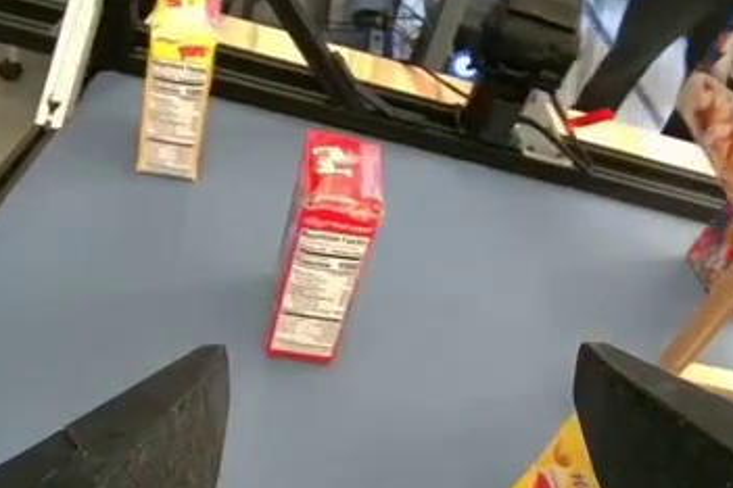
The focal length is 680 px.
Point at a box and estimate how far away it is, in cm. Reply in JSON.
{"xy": [333, 224], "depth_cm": 35.0}
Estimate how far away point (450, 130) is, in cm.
66.5
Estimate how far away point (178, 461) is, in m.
0.081
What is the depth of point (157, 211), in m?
0.495
